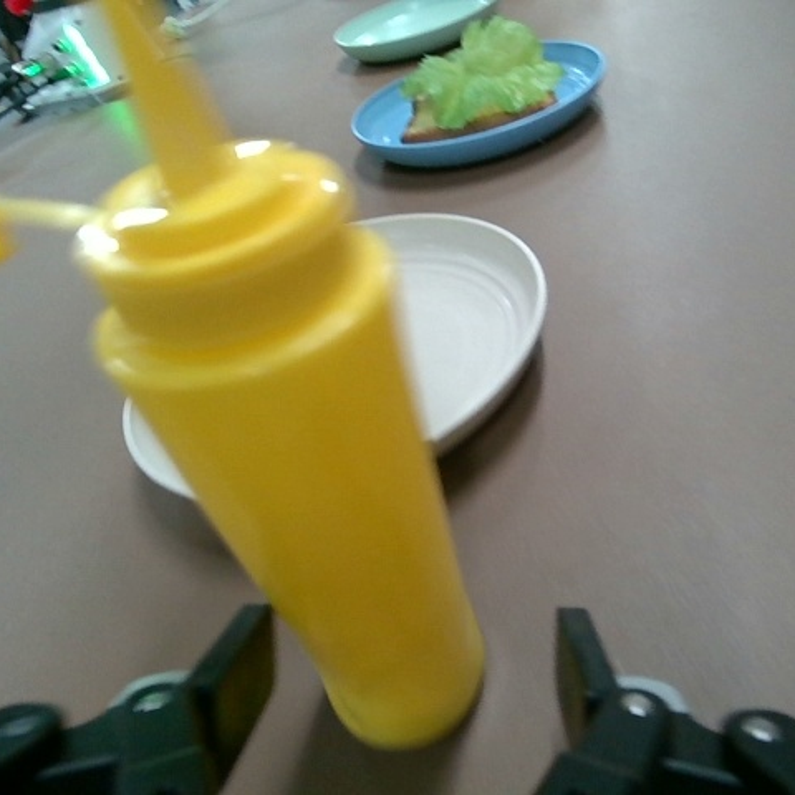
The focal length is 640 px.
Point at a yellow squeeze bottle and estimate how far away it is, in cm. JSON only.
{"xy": [245, 332], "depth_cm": 8.5}
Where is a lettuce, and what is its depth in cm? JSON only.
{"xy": [499, 70], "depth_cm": 46.7}
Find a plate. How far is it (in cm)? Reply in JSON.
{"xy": [469, 277], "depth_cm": 32.4}
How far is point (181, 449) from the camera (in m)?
0.094
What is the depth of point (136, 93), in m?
0.076
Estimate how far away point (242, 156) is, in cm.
8.8
